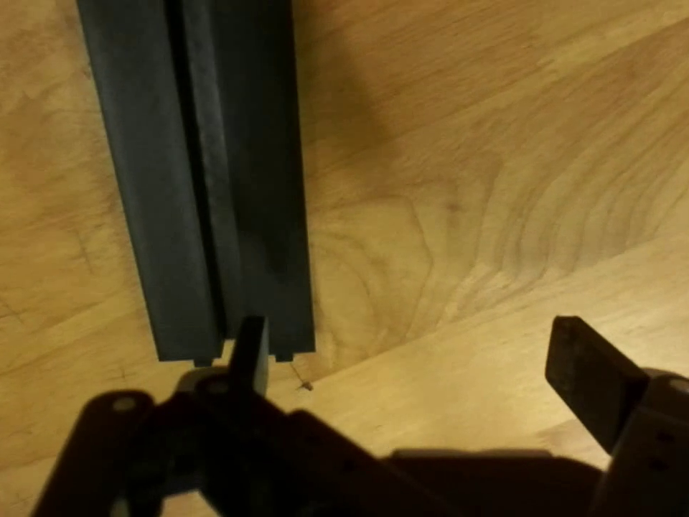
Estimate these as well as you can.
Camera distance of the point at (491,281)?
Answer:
219 mm
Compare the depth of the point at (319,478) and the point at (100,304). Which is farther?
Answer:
the point at (100,304)
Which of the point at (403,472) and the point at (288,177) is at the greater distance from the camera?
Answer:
the point at (288,177)
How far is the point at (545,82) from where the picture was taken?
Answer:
186 mm
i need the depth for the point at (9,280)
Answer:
205 mm
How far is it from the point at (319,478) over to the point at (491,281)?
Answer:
154 mm
